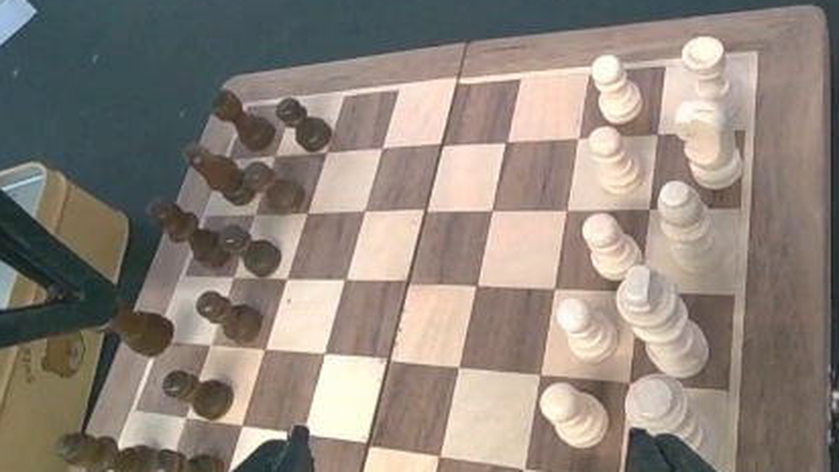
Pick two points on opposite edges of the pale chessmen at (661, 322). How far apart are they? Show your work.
Physical span ~ 1.4 cm
Opposite edges: (640, 337), (684, 307)
Apparent span = sqrt((684 - 640)**2 + (337 - 307)**2) = 53 px
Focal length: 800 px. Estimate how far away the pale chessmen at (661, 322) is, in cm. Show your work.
Distance = focal length * physical span / apparent span = 800 * 1.4 / 53 = 21.1 cm
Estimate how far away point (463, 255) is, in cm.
29.7
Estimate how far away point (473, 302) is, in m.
0.285
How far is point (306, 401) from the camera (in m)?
0.296
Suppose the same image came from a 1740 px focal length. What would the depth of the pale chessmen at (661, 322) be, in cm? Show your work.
Distance = focal length * physical span / apparent span = 1740 * 1.4 / 53 = 46.0 cm
